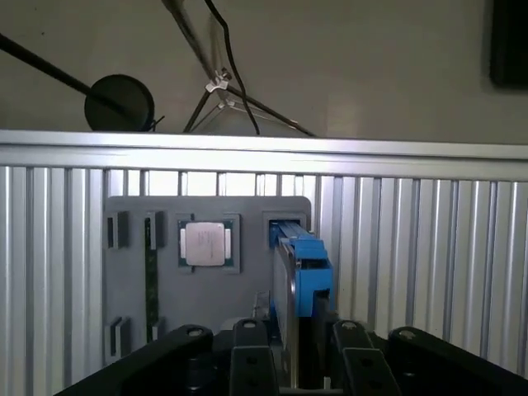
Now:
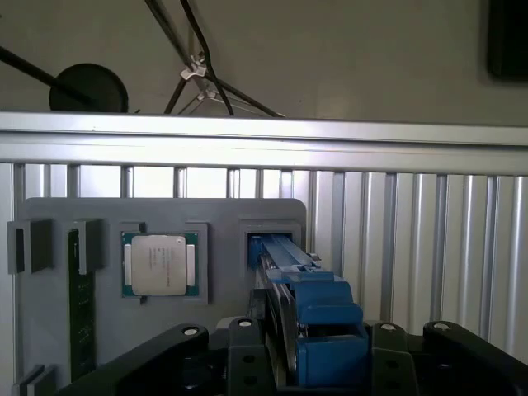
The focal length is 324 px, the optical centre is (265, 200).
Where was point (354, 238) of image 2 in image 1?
[349, 227]
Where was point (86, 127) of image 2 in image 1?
[153, 143]
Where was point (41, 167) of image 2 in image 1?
[121, 171]
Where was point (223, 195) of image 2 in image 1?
[252, 194]
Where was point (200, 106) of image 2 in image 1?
[221, 113]
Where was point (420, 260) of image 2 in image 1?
[399, 244]
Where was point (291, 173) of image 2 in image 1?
[302, 177]
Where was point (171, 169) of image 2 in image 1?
[214, 174]
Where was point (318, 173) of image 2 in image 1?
[323, 178]
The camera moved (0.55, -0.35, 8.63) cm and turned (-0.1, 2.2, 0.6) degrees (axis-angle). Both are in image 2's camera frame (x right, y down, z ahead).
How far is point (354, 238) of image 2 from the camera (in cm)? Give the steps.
In image 1: (349, 227)
Lens distortion: small
Corrected for the turn = (349, 227) rotated by (0.1, -2.2, -0.6) degrees = (336, 225)
Parallax in x = 336 - 354 = -18 px
Pixels from centre = 336 - 265 = 71 px
Depth = (focal length × move right - pixels from centre × move ahead) / parallax = (324 × 0.55 - 71 × 8.63) / (-18) = (178.2 - 612.73) / (-18) = -434.53 / (-18) = 24.1 cm
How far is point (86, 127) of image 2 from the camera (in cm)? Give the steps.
In image 1: (153, 143)
Lens distortion: small
Corrected for the turn = (153, 143) rotated by (0.1, -2.2, -0.6) degrees = (138, 143)
Parallax in x = 138 - 86 = 52 px
Pixels from centre = 138 - 265 = -127 px
Depth = (focal length × move right - pixels from centre × move ahead) / parallax = (324 × 0.55 - (-127) × 8.63) / 52 = (178.2 - (-1096.01)) / 52 = 1274.21 / 52 = 24.5 cm
